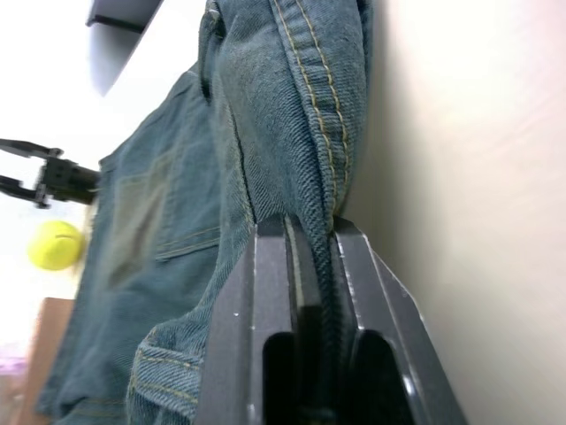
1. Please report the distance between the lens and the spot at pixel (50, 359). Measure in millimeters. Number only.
347
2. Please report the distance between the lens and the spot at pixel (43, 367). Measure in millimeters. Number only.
343
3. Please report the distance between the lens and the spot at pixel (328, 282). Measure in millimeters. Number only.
69
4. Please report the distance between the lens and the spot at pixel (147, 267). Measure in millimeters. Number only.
205
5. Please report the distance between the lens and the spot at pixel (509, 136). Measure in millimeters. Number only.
102
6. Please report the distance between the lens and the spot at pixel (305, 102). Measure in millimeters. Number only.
91
